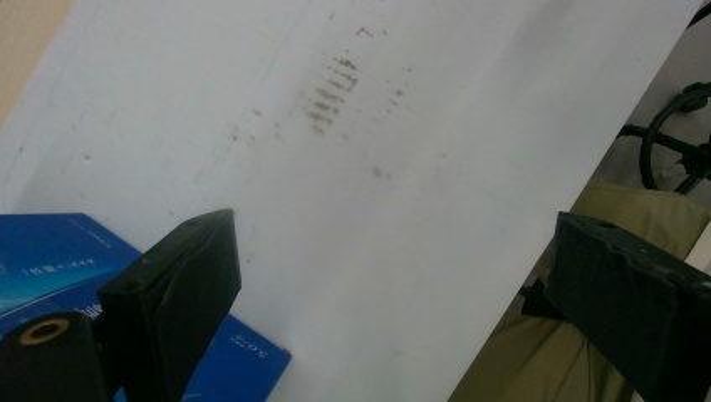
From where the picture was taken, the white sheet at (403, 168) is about 33.2 cm away.
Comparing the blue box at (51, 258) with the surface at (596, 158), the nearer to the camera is the blue box at (51, 258).
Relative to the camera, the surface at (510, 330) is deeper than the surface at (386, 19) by 13.8 cm.
